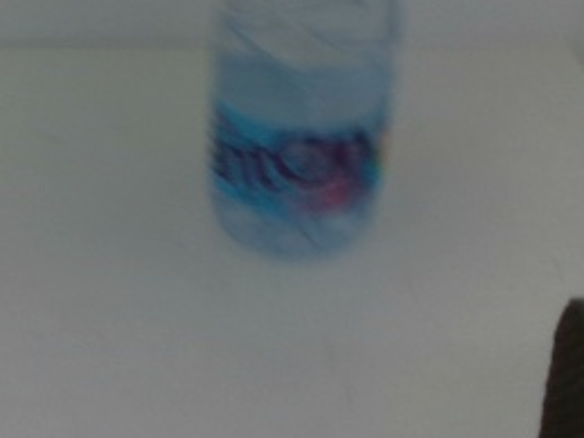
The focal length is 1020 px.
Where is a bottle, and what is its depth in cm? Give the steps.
Location: (307, 23)
Opposite edges: (215, 23), (398, 27)
Span in the image = sqrt((398 - 215)**2 + (27 - 23)**2) = 183 px
Real span ~ 6.2 cm
Distance from the camera = focal length * real span / span in the image = 1020 * 6.2 / 183 = 34.6 cm
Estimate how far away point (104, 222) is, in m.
0.40
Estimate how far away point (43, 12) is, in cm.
53.7
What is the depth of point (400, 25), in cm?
53.9
